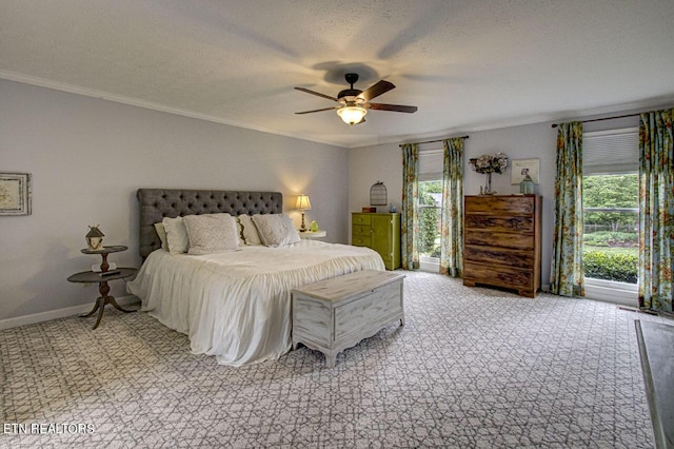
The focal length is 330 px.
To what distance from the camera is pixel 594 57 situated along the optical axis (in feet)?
9.29

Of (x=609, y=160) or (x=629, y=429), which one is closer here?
(x=629, y=429)

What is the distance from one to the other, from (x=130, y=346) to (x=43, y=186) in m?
2.00

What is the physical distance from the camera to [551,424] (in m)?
2.00

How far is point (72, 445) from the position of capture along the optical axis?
180cm

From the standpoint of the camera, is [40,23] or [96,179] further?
[96,179]

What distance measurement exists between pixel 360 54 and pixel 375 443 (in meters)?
2.78

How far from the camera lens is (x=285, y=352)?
2.88 meters

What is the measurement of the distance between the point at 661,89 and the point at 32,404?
247 inches

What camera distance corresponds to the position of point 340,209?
7023 millimetres

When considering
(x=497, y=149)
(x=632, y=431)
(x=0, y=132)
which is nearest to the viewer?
(x=632, y=431)

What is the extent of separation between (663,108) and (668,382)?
15.2 ft

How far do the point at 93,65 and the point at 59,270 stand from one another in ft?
7.18

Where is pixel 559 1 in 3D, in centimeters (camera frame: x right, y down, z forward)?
(138, -138, 205)

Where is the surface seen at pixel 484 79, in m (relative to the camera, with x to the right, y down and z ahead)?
(1.50, -1.47, 3.37)

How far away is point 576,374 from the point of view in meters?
2.57

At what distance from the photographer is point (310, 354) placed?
2.87 metres

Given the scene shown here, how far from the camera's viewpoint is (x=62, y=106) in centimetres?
359

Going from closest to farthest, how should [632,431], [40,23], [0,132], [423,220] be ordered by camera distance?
[632,431] → [40,23] → [0,132] → [423,220]

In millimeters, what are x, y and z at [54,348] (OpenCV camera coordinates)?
(-2497, 1093, 2926)

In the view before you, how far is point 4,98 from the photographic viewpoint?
10.7 ft

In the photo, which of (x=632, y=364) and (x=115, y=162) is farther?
(x=115, y=162)

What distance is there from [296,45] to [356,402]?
2.66 metres
